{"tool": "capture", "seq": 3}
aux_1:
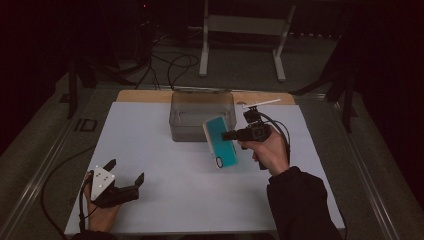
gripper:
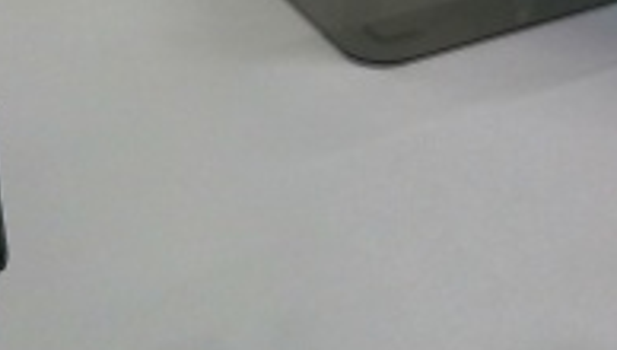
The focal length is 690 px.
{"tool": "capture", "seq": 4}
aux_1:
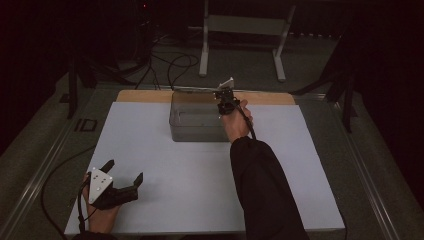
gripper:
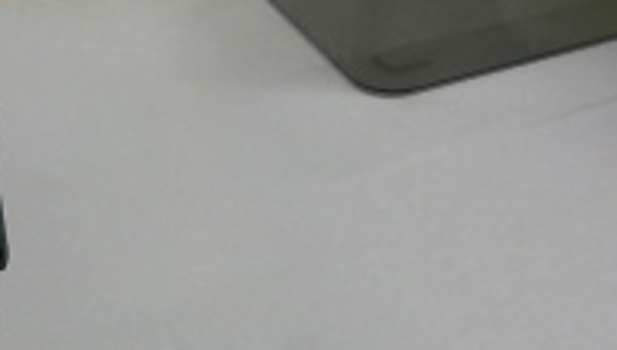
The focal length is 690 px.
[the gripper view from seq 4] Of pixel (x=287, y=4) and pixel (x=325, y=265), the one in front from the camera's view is pixel (x=325, y=265).
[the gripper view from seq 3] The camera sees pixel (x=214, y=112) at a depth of 0.28 m.
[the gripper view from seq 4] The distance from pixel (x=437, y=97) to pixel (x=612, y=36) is 0.11 m.
